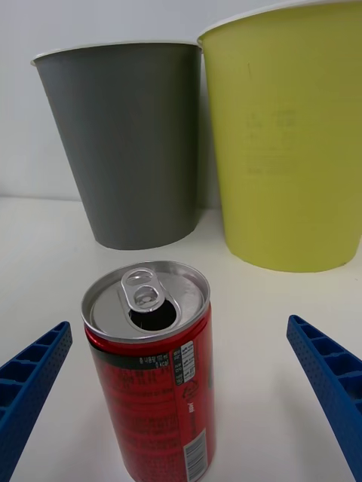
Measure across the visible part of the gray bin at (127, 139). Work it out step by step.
True span ≈ 22.8 cm
Edges: (116, 44), (121, 250)
Apparent span = √((121 − 116)² + (250 − 44)²) = 206 px
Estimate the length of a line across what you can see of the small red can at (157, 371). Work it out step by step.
True span ≈ 4.7 cm
Edges: (98, 373), (212, 370)
Apparent span = √((212 − 98)² + (373 − 370)²) = 114 px
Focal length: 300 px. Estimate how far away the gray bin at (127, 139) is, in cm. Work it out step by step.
Distance = focal length × true span ÷ apparent span = 300 × 22.8 ÷ 206 = 33.2 cm
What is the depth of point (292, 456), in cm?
15.4
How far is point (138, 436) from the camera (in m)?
0.122
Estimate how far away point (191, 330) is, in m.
0.106
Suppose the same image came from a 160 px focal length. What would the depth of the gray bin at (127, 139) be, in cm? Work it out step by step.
Distance = focal length × true span ÷ apparent span = 160 × 22.8 ÷ 206 = 17.7 cm
